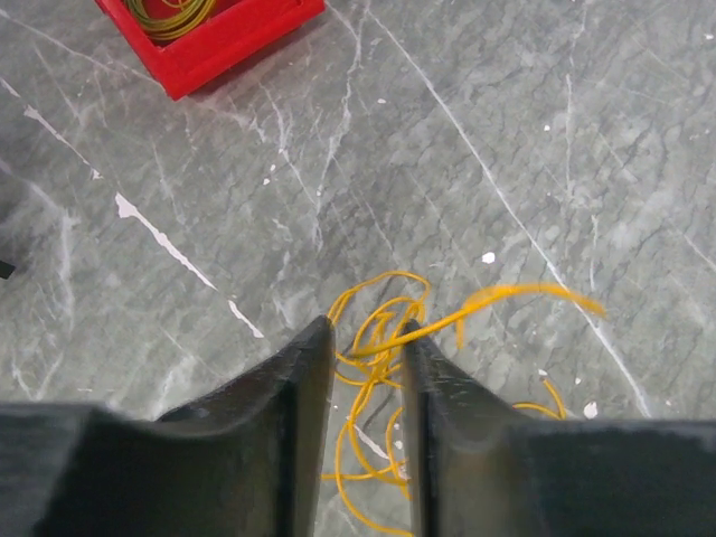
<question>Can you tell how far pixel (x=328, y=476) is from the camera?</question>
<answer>Looks like 237 mm.</answer>
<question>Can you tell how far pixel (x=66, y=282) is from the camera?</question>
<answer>Looks like 300 mm.</answer>
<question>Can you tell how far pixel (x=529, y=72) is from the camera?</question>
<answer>Looks like 316 mm.</answer>
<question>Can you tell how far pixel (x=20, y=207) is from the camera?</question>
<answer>Looks like 327 mm.</answer>
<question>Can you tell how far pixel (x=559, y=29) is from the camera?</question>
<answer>Looks like 327 mm.</answer>
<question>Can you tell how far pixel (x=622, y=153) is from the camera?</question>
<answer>Looks like 283 mm.</answer>
